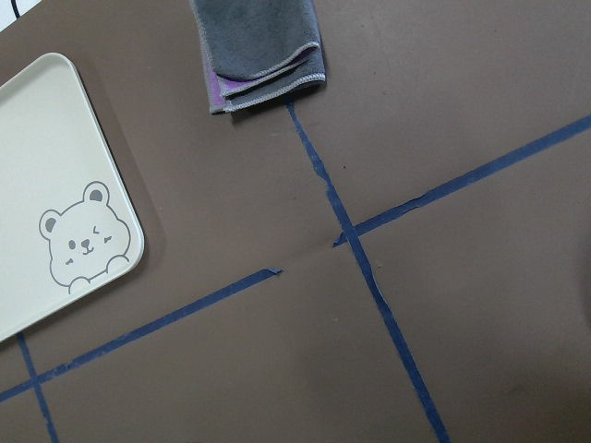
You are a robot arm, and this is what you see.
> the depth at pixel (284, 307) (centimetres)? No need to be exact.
I'd say 40 centimetres.
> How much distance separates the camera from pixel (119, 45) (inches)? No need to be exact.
Its depth is about 18 inches.
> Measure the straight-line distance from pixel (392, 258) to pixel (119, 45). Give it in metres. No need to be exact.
Looks like 0.37 metres.
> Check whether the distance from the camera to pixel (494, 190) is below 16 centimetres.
no
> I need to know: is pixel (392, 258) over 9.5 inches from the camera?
yes
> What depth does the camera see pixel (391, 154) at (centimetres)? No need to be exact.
About 38 centimetres from the camera.
